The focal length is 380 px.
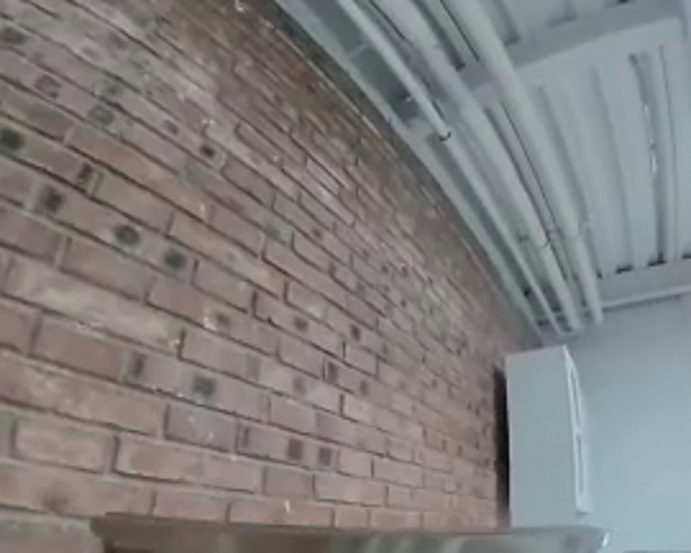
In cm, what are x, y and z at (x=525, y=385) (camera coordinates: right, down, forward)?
(72.8, 39.9, 142.1)

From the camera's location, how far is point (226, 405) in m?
0.540

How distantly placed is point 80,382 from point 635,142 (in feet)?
7.530

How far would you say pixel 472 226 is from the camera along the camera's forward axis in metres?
1.881

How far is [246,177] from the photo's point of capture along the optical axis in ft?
2.486

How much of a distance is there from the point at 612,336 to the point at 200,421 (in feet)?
8.694

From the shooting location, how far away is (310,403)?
0.679 metres

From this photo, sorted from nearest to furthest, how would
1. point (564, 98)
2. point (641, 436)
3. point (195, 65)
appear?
point (195, 65) → point (564, 98) → point (641, 436)

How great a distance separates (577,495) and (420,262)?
0.995 m

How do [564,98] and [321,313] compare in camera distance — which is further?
[564,98]

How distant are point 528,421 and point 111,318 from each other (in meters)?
1.433

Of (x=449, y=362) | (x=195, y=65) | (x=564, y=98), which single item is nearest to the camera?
(x=195, y=65)

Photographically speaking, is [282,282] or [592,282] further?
[592,282]

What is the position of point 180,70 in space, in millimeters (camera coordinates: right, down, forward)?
(-303, -410, 716)

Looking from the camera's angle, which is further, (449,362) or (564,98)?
(564,98)

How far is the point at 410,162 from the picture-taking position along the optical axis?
1482mm

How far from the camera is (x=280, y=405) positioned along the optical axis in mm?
621

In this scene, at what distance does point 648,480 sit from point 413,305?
6.268 feet

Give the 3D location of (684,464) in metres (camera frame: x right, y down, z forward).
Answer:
(1.966, 0.897, 1.603)

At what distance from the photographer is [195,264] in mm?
593

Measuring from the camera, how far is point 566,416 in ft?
4.153

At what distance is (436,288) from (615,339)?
1757 mm

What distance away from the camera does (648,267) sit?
229.0 cm
